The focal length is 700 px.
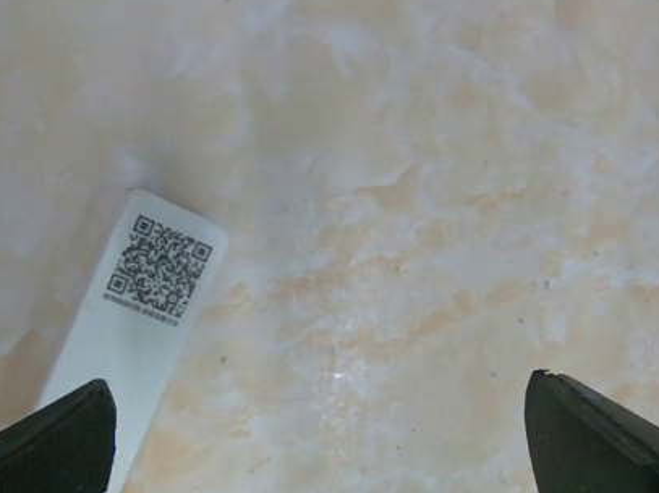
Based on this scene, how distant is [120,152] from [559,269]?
186 mm

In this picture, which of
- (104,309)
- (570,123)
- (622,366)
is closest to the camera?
(104,309)

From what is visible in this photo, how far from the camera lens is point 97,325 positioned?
0.214m

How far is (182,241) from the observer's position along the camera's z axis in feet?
0.725

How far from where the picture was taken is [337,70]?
0.256m

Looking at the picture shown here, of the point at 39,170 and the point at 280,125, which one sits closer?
the point at 39,170

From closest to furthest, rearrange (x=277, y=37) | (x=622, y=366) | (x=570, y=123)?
(x=277, y=37), (x=570, y=123), (x=622, y=366)

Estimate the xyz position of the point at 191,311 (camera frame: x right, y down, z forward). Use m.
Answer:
(-0.044, 0.021, 0.224)

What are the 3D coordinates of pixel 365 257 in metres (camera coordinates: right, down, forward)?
(0.013, 0.005, 0.268)

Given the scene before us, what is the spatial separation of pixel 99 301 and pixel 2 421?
0.187 feet

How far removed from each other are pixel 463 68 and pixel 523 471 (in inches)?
6.94

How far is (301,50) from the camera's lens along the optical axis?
0.251m

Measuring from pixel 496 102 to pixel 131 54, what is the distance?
0.139m

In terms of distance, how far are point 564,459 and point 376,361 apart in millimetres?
150

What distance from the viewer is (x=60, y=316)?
230 millimetres

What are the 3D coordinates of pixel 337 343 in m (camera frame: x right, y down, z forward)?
(0.003, 0.038, 0.268)

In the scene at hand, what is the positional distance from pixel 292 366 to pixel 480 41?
0.473ft

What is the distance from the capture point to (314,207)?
0.848 feet

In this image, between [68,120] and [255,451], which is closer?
[68,120]

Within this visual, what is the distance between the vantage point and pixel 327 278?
0.863 ft

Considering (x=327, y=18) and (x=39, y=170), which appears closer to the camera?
(x=39, y=170)

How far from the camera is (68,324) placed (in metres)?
0.231

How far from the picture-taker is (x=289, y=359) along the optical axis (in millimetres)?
261
